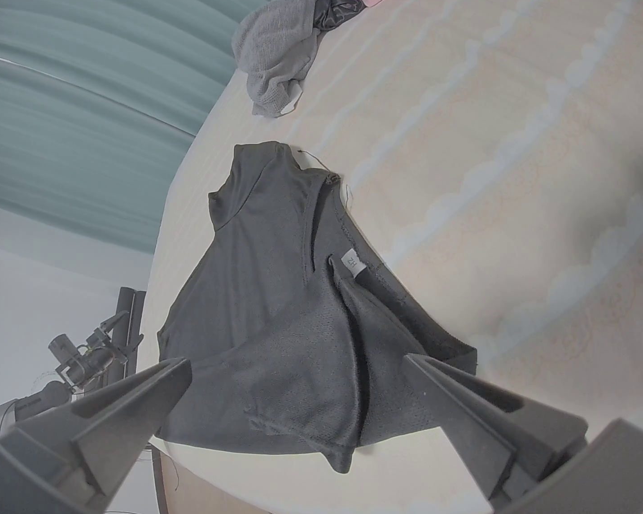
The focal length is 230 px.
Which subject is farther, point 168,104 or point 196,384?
point 168,104

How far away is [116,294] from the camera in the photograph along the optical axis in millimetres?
1810

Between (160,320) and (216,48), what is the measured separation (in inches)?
55.86

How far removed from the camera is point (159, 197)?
1714mm

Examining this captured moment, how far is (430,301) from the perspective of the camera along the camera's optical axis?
129 millimetres

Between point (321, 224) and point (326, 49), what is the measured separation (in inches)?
12.25

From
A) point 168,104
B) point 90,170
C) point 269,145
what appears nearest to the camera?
point 269,145

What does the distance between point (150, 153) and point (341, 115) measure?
1818mm

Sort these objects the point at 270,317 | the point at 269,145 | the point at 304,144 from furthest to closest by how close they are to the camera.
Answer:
the point at 269,145 → the point at 304,144 → the point at 270,317

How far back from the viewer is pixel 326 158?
8.84 inches

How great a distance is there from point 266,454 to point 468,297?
21.4 cm

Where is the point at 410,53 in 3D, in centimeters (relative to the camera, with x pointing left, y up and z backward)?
(-9.4, 19.5, -17.4)

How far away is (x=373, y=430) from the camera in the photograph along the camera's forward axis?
0.118 metres

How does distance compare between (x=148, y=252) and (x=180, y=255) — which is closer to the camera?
(x=180, y=255)

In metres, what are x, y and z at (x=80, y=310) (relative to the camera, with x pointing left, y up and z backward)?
(2.258, -0.550, -1.472)

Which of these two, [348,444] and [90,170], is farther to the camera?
[90,170]

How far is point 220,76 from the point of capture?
1.080m

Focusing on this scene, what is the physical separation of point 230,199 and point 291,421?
0.324 metres

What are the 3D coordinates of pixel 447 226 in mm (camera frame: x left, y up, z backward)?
(-76, 18, -132)

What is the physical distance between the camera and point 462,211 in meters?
0.126

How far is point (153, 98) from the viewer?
1.036 m

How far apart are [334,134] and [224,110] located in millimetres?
709

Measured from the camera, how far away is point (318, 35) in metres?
0.322
